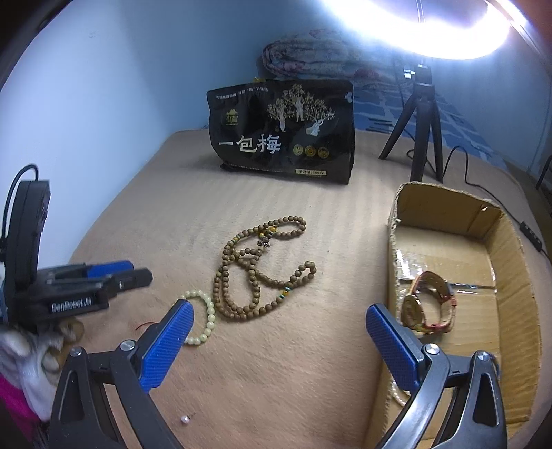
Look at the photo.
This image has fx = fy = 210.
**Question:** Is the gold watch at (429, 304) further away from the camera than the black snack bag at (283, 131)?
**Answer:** no

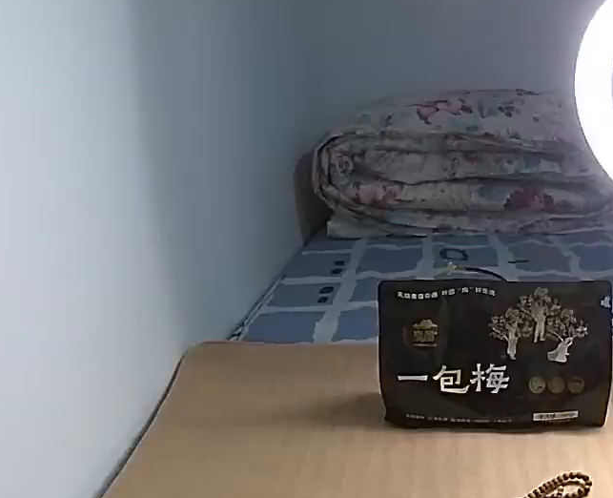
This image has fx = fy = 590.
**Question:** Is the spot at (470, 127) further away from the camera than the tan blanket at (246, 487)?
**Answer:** yes

